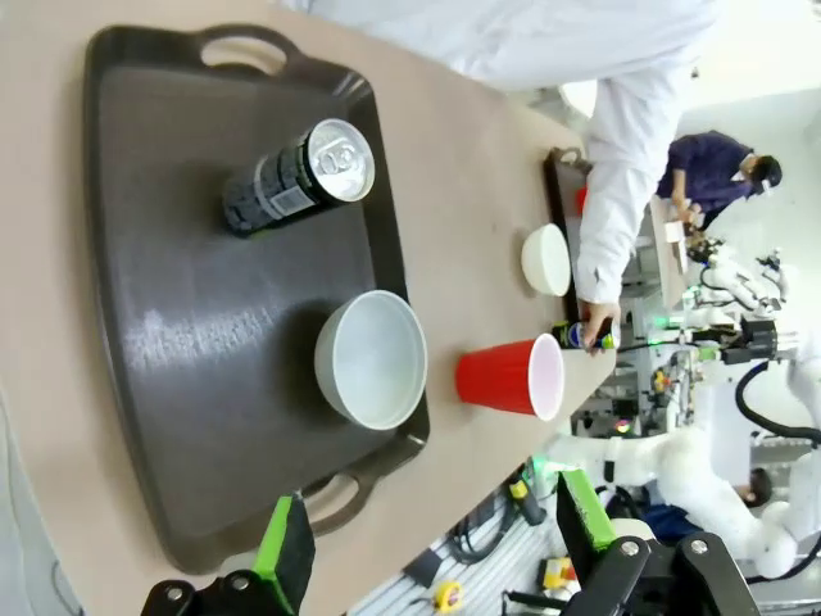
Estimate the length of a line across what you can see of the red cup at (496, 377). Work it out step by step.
Physical size: about 12.9 cm
Opposite edges: (456, 377), (563, 377)
Size in the image = 563 - 456 = 107 px
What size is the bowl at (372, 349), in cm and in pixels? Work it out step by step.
Physical size: about 11.8 cm
Opposite edges: (370, 291), (370, 427)
Size in the image = 427 - 291 = 136 px
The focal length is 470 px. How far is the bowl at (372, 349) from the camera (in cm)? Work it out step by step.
Distance from the camera = focal length * physical size / size in the image = 470 * 11.8 / 136 = 40.8 cm
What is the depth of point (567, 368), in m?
0.826
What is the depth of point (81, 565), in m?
0.227
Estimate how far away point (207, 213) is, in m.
0.330
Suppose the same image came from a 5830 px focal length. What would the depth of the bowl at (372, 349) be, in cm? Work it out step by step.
Distance from the camera = focal length * physical size / size in the image = 5830 * 11.8 / 136 = 505.8 cm
